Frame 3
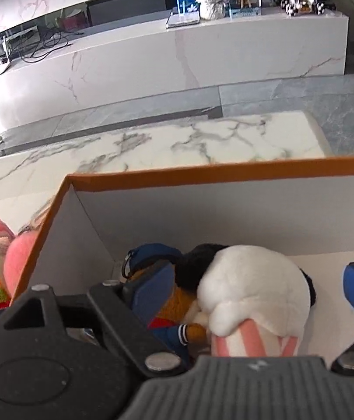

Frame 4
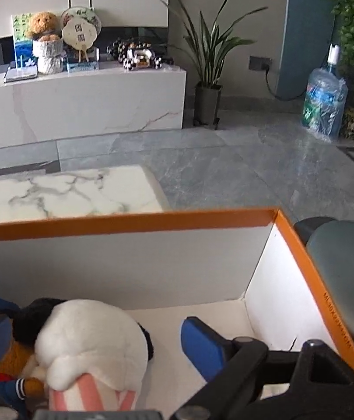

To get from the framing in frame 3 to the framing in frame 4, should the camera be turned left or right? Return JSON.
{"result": "right"}
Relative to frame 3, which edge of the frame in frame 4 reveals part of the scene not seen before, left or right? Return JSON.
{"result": "right"}
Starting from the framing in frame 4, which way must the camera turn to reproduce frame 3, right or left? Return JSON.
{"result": "left"}
